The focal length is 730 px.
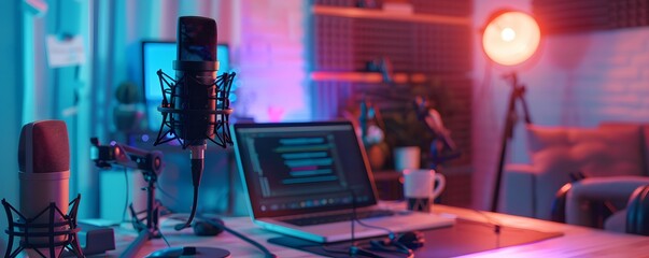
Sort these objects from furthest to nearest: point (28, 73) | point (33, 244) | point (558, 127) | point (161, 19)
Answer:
1. point (558, 127)
2. point (161, 19)
3. point (28, 73)
4. point (33, 244)

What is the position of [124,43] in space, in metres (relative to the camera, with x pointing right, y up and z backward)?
(-0.96, 0.41, -3.50)

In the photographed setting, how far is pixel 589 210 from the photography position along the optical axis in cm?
274

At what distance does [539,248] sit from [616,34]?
311cm

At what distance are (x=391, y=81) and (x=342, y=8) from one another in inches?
22.0

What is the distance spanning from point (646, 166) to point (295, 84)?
78.9 inches

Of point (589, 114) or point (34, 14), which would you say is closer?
point (34, 14)

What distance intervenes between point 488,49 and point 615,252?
276cm

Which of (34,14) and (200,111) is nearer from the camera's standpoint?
(200,111)

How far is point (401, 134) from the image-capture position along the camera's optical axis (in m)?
4.54

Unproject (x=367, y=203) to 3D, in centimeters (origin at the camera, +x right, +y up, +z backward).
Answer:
(12, -21, -204)

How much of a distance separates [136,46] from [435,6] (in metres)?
2.26

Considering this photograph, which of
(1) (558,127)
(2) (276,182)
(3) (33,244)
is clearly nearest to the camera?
(3) (33,244)

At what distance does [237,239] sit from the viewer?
1711mm

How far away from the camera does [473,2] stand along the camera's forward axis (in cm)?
523

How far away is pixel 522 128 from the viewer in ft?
16.0

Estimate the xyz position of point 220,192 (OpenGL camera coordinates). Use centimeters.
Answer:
(-33, -20, -229)

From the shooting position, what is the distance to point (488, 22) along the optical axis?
163 inches

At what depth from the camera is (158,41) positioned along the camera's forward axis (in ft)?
11.1

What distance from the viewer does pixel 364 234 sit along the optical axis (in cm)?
169

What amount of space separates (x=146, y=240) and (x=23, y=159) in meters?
0.45

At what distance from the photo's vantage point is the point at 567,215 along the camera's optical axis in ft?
8.96
